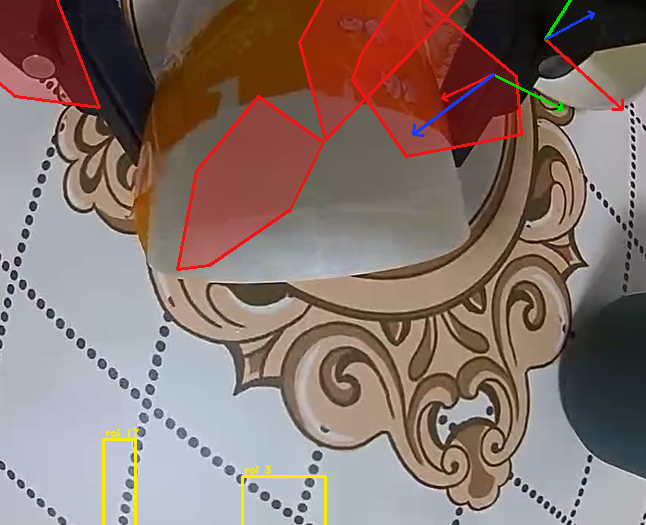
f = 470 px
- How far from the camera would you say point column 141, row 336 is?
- Around 14.7 cm
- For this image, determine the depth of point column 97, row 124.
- Around 15.2 cm
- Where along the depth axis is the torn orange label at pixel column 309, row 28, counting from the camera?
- Around 8.2 cm
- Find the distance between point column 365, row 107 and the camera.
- Around 8.1 cm
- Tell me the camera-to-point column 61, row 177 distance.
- Around 14.8 cm
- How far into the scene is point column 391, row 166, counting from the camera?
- Around 8.1 cm
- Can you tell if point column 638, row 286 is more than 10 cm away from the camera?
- Yes
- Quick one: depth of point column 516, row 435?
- Around 16.2 cm
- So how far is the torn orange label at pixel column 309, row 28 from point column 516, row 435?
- Around 15.9 cm
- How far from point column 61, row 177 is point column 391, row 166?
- Around 12.7 cm
